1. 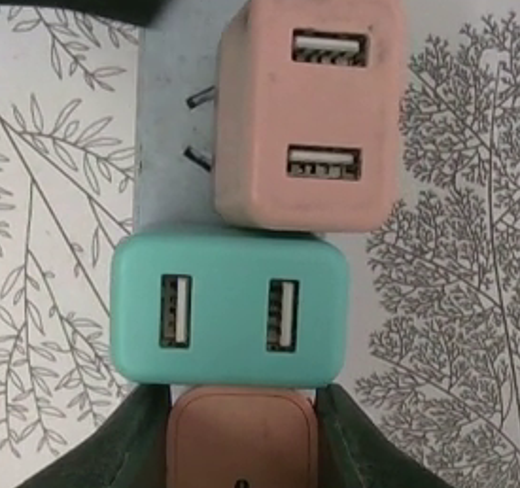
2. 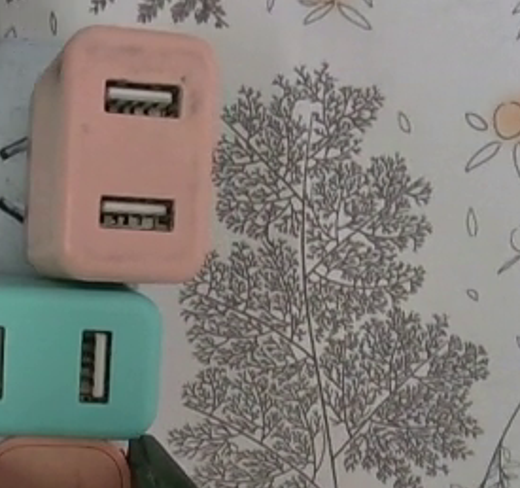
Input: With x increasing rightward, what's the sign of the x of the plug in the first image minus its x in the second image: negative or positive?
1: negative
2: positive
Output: 2
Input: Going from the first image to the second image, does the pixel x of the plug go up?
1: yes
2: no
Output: 2
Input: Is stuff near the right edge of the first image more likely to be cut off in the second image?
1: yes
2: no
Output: 2
